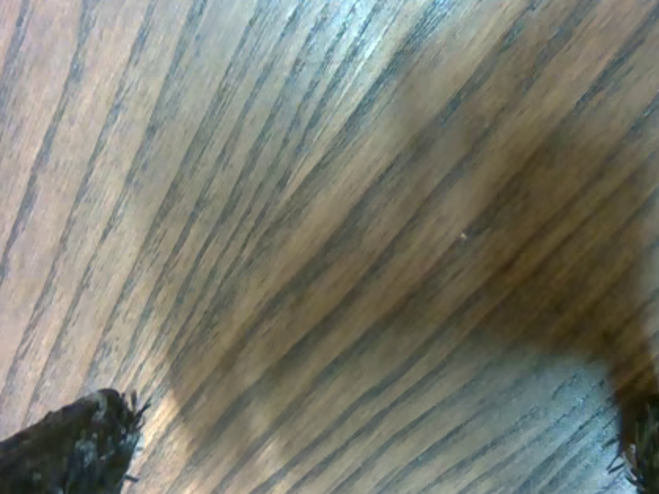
Less than 1.9 inches between the lens and the point at (103, 74)? Answer yes or no.
Answer:
no
How far is the point at (35, 305) away from the point at (403, 228) in inches? Digits only.
Answer:
3.5
From the camera, how far is the point at (571, 398) in inches? Digits only.
Answer:
3.7
Could you estimate how far the point at (228, 62) is from the camera in inches? Digits only.
Answer:
3.6
How distant is the point at (103, 74) from the point at (571, 398) in inches? Digits only.
Answer:
4.2
